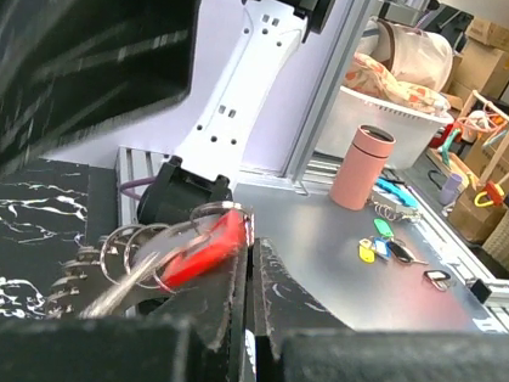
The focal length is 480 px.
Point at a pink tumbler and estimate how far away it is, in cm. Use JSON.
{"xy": [361, 168], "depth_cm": 77.6}
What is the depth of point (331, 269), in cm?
64.2
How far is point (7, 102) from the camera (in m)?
0.11
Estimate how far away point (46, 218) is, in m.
0.55
